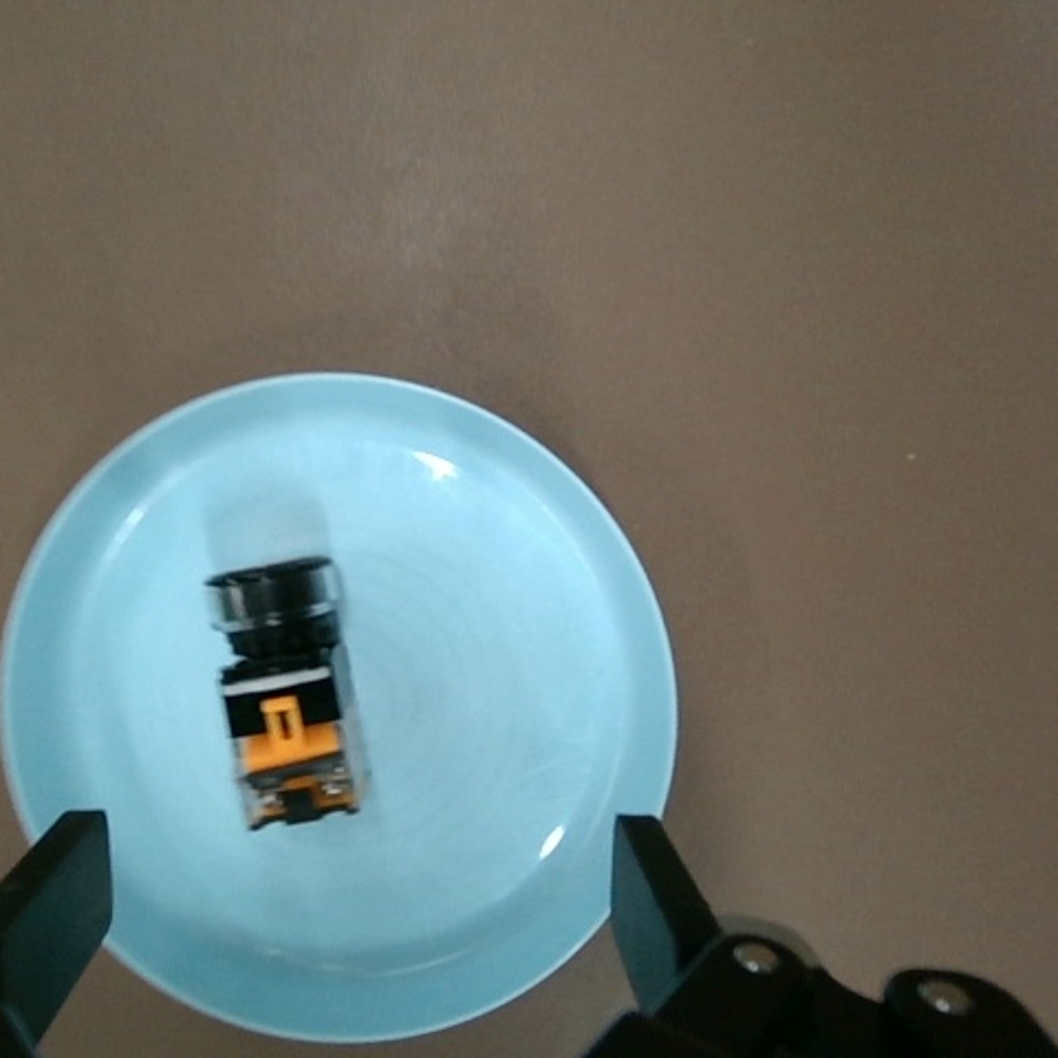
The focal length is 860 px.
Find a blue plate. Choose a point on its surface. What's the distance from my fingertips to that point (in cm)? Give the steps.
Where the fingertips would meet: pixel (361, 861), depth ≈ 16.4 cm
Blue plate: pixel (503, 622), depth ≈ 24.4 cm
Ahead = object depth - fingertip depth = 24.4 - 16.4 = 8.0 cm
Right of the fingertips ≈ 3.6 cm
Down from the fingertips ≈ -3.8 cm
Straight-line distance = √(ahead² + right² + down²) = √(8.0² + 3.6² + (-3.8)²) = 9.6 cm
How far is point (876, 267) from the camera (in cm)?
23.6
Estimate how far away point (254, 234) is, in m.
0.244
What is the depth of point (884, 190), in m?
0.234
